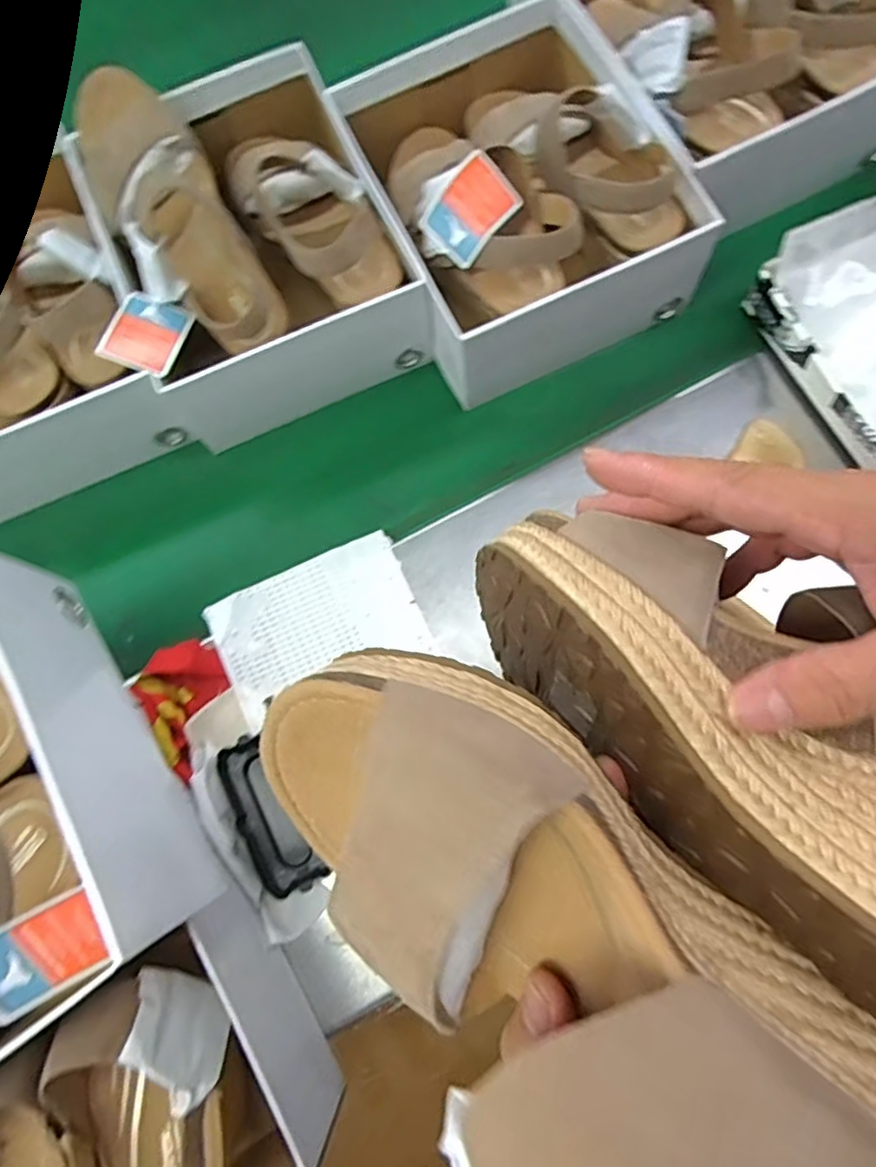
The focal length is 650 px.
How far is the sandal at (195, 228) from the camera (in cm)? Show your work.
Edge pixels: (93, 71), (245, 352)
Actual span ≈ 24.5 cm
Span in pixels = √((245 − 93)² + (352 − 71)²) = 319 px
Distance = focal length × actual span / span in pixels = 650 × 24.5 / 319 = 49.9 cm
